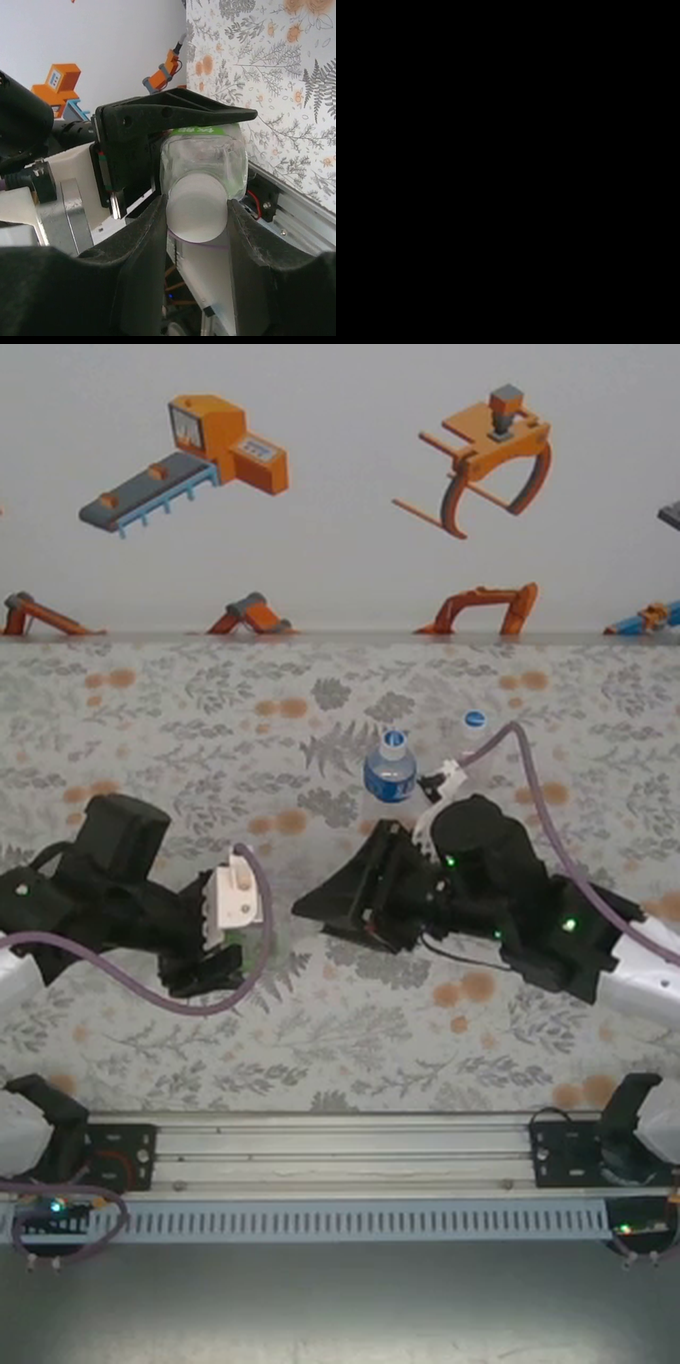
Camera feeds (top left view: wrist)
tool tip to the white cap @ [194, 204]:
8 mm
